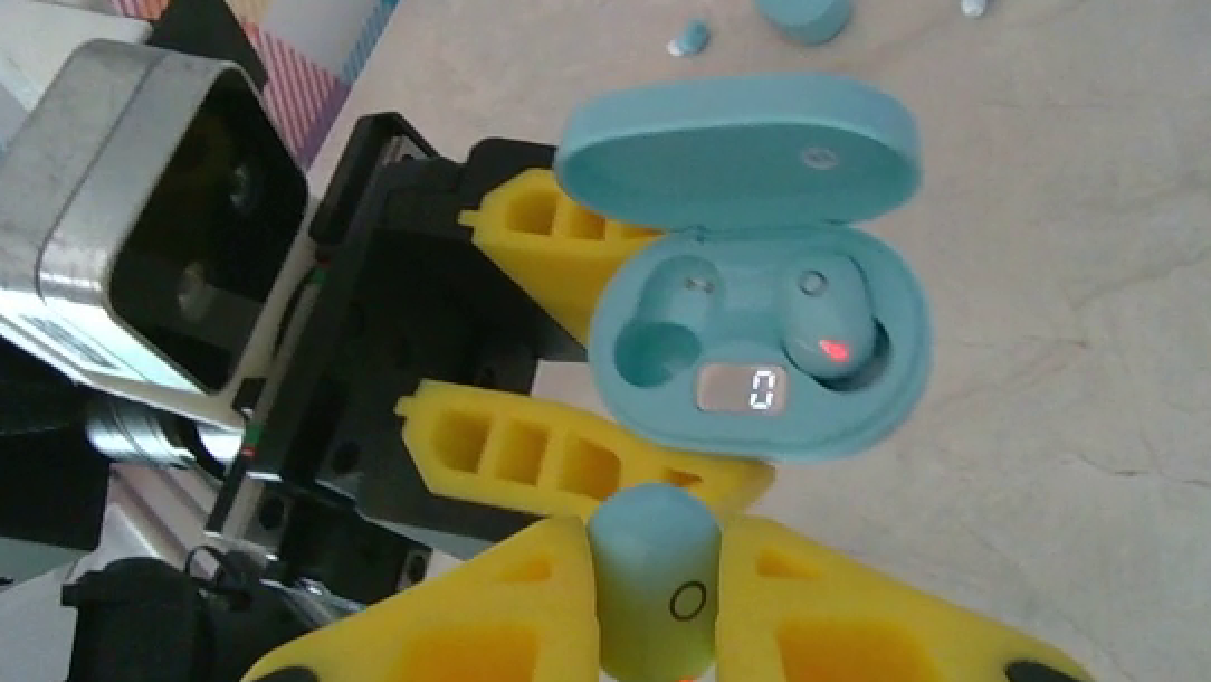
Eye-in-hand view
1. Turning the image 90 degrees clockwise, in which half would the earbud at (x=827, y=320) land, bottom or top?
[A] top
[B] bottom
[B] bottom
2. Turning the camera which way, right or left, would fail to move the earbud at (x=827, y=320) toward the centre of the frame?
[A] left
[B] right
[A] left
